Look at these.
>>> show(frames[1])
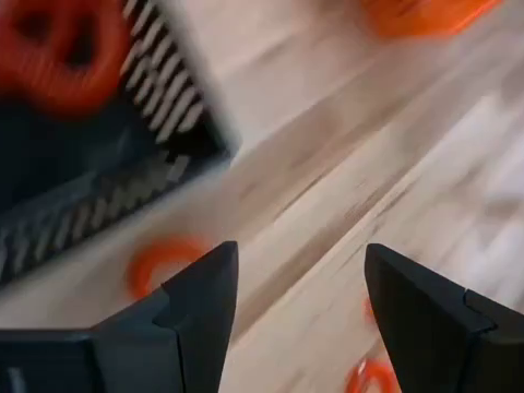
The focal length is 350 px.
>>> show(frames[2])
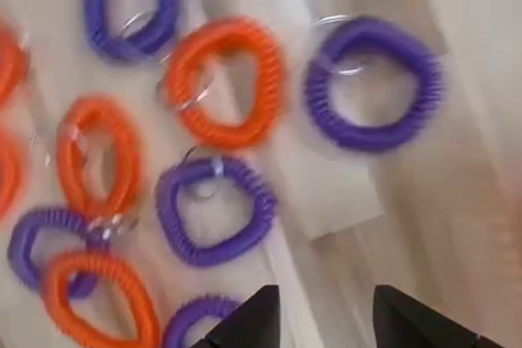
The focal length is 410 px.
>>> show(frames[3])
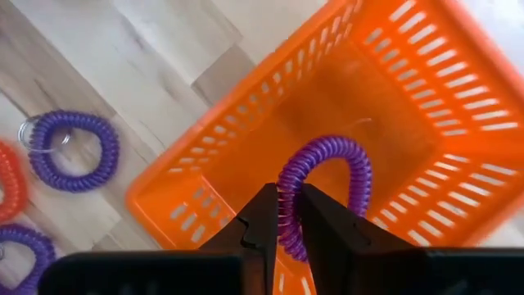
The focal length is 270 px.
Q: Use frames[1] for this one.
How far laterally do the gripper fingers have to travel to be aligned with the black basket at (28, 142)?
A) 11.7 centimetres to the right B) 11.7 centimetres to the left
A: B
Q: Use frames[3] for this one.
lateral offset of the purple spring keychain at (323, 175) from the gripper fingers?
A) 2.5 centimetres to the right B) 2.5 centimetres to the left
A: A
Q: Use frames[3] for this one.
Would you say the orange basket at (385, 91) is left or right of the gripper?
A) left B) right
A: B
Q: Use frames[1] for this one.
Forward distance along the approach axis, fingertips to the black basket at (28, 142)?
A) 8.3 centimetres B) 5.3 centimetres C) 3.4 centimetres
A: B
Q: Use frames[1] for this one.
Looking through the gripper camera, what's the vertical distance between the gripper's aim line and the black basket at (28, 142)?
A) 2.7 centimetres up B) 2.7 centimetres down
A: A
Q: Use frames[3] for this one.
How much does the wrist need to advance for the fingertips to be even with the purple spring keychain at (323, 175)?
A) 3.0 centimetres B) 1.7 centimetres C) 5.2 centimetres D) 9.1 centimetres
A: C
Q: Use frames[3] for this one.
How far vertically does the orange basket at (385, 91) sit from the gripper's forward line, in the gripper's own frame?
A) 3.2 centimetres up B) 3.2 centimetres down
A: A
